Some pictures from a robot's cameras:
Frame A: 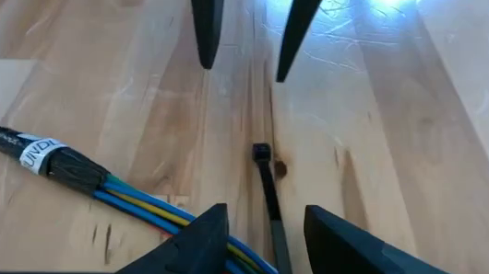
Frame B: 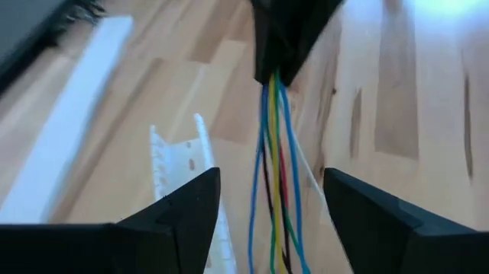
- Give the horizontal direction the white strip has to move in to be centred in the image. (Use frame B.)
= right
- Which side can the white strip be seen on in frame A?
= left
